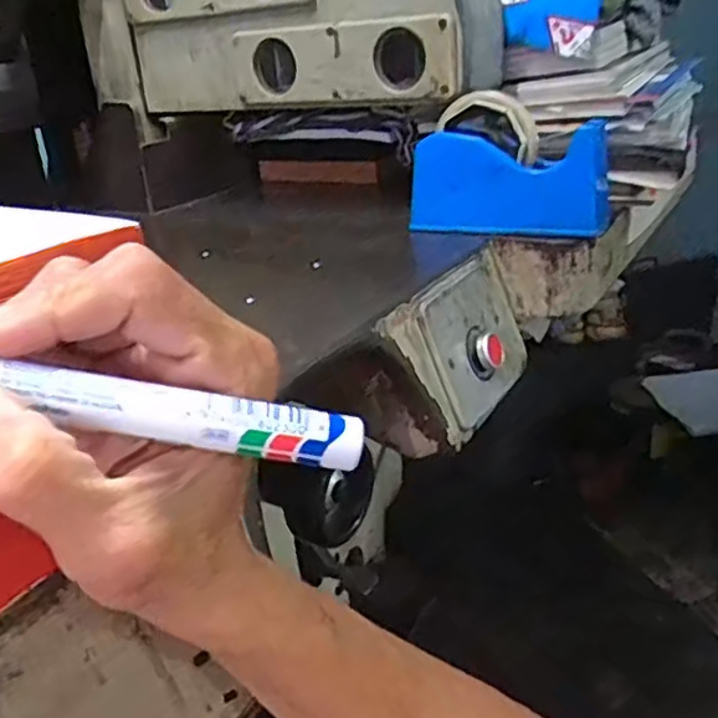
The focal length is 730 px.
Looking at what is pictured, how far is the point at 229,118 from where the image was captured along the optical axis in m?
0.88

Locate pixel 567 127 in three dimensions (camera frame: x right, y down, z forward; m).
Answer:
(0.191, -0.212, 0.671)

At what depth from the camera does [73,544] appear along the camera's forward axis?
0.17 m

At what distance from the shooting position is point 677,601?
1454mm

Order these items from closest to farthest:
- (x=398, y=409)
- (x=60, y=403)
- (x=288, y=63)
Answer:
(x=60, y=403), (x=398, y=409), (x=288, y=63)

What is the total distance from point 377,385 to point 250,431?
0.983ft

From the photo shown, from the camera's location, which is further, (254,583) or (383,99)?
(383,99)

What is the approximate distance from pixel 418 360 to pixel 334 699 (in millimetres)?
253

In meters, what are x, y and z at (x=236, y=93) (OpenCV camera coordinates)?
(-0.127, -0.274, 0.758)

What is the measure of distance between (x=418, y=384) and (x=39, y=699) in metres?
0.30

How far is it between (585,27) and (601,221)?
8.28 inches

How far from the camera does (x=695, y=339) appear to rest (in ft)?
6.29

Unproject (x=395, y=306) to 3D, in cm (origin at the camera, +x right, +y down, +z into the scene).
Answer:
(2.4, -3.5, 48.1)

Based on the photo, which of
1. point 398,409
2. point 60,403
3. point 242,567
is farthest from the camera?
point 398,409

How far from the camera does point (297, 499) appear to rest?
433mm

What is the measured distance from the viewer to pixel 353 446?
0.652 feet

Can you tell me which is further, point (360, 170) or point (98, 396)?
point (360, 170)

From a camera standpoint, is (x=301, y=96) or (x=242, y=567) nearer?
(x=242, y=567)

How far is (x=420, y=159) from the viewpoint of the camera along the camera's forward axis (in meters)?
0.63

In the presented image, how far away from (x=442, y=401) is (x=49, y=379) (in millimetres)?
356

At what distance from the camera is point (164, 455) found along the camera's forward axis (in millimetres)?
196

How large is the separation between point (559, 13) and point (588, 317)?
47.79 inches

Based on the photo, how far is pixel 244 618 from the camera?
0.801 ft
